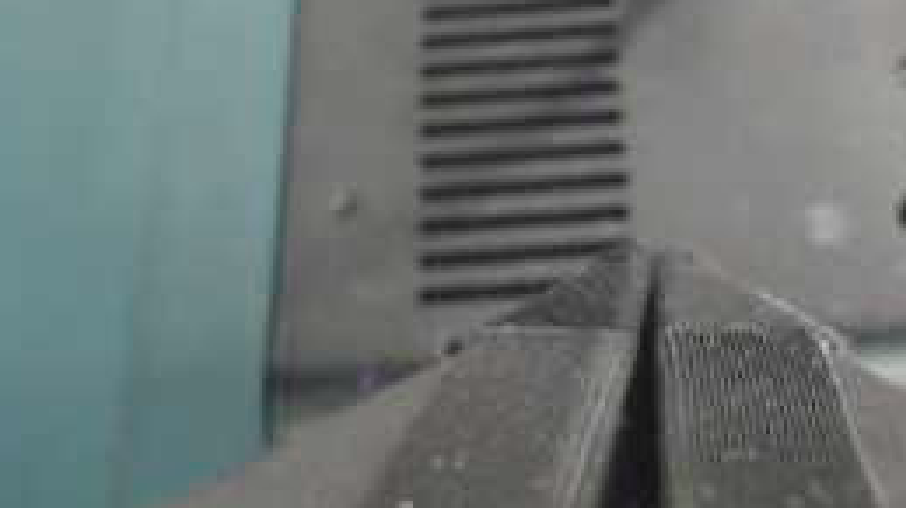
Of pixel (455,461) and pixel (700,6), pixel (700,6) is lower.
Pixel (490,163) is 19.6 centimeters above the table.
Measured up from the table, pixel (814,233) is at 19.8 centimeters.
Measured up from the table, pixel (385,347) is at 19.8 centimeters.
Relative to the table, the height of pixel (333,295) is 19.8 centimeters.
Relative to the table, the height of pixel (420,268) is 19.7 centimeters.
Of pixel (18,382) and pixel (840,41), pixel (840,41) is higher.
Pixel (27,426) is 0.0 centimeters above the table.
